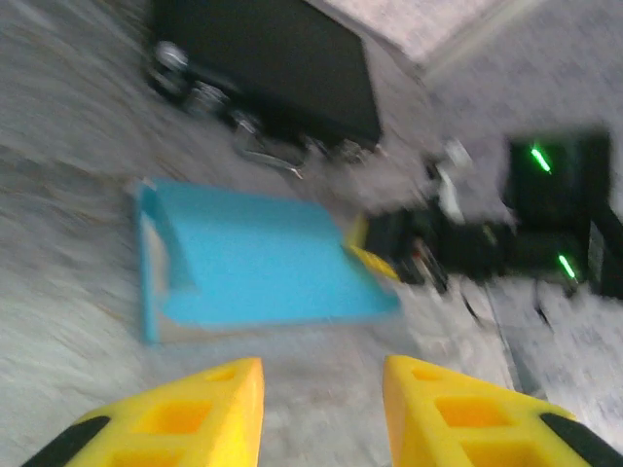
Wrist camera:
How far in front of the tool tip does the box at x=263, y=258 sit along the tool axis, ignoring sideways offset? About 19.9 cm.
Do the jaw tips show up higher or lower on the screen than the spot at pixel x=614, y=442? The jaw tips are higher in the frame.
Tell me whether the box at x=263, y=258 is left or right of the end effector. The answer is left.
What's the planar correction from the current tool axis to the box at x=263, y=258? It's 4.6 cm left and 7.8 cm down in the gripper's frame.
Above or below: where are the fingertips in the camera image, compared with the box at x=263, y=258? In the camera image, the fingertips are below the box at x=263, y=258.
